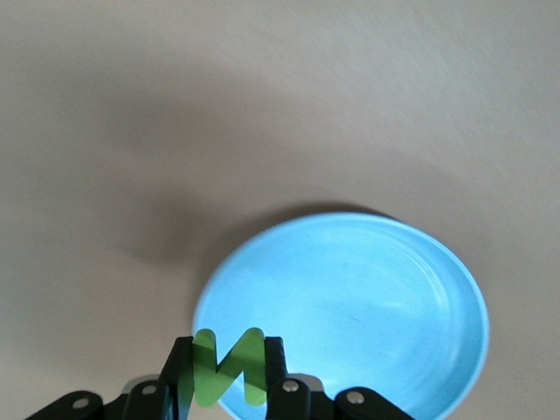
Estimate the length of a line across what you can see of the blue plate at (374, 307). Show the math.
True size ≈ 18.2 cm
Opposite edges: (227, 259), (486, 353)
Size in the image = √((486 - 227)² + (353 - 259)²) = 276 px
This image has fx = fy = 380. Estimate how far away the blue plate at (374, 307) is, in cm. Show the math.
Depth = focal length × true size / size in the image = 380 × 18.2 / 276 = 25.1 cm
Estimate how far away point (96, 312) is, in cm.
28.3
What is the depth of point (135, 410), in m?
0.105
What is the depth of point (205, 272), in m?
0.266
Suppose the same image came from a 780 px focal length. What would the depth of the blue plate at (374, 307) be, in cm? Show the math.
Depth = focal length × true size / size in the image = 780 × 18.2 / 276 = 51.4 cm
